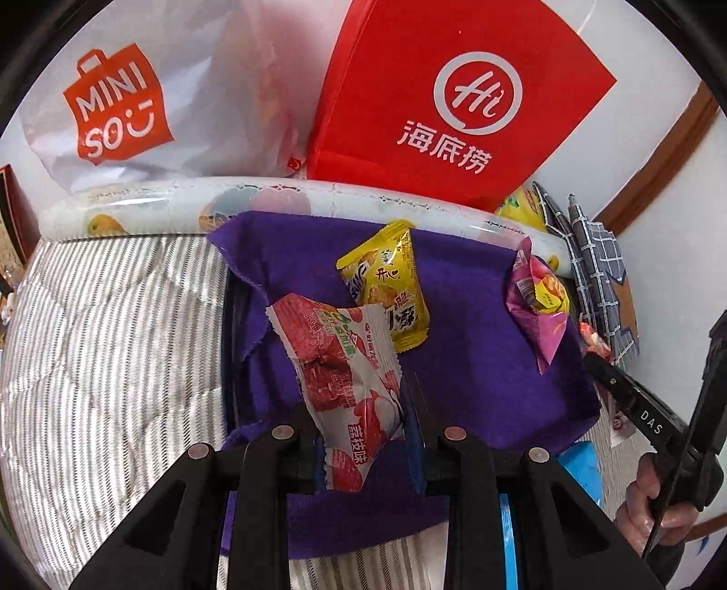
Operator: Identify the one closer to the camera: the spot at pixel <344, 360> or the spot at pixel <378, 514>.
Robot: the spot at pixel <344, 360>
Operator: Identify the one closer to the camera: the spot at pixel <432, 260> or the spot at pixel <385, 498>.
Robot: the spot at pixel <385, 498>
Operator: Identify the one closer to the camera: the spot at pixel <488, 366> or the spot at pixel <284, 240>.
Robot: the spot at pixel <284, 240>
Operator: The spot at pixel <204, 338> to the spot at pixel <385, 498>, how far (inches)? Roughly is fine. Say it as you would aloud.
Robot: six inches
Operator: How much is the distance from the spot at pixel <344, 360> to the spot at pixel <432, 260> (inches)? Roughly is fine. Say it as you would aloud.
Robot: seven inches
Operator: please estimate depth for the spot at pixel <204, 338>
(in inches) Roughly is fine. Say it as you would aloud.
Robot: six inches
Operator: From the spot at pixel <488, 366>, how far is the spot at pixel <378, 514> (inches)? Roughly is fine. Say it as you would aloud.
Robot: six inches
